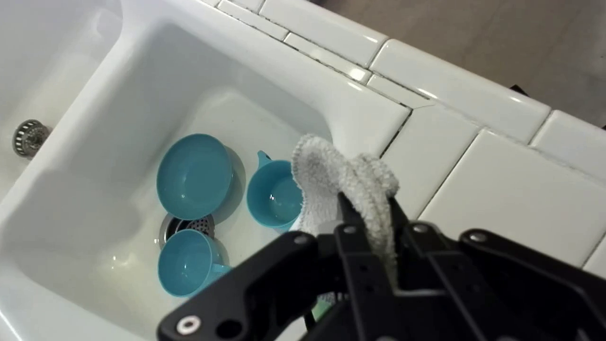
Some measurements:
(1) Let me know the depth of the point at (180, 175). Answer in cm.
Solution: 60.4 cm
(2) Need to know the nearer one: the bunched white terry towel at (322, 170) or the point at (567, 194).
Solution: The bunched white terry towel at (322, 170)
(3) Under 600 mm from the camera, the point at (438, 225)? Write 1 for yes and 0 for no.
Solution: 1
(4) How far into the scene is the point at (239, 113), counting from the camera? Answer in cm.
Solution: 60.8 cm
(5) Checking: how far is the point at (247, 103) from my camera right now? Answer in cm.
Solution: 60.5 cm
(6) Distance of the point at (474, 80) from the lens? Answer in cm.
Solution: 30.6 cm
